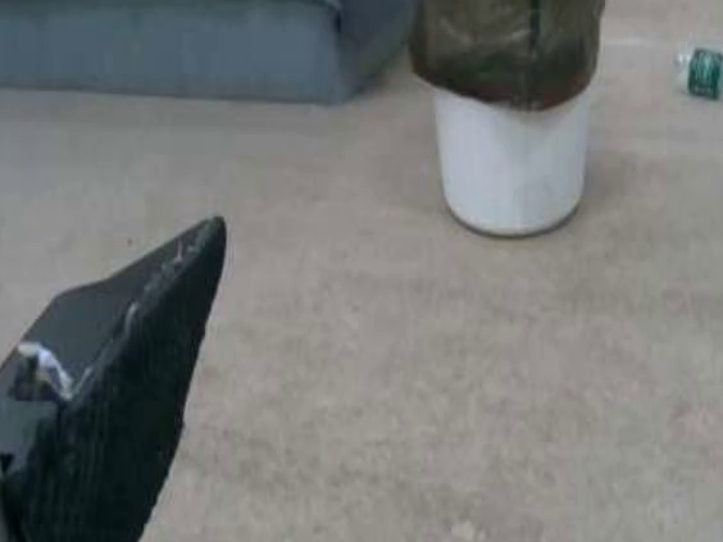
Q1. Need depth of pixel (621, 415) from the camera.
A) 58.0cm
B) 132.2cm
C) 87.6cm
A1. A

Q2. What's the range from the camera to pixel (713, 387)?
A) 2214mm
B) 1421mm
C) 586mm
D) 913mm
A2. C

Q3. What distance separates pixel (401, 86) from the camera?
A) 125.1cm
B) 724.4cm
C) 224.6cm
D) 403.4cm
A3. A

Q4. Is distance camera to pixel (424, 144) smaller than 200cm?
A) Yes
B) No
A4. A

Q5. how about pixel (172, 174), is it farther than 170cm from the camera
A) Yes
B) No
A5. B

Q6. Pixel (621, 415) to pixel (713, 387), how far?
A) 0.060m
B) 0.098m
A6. B

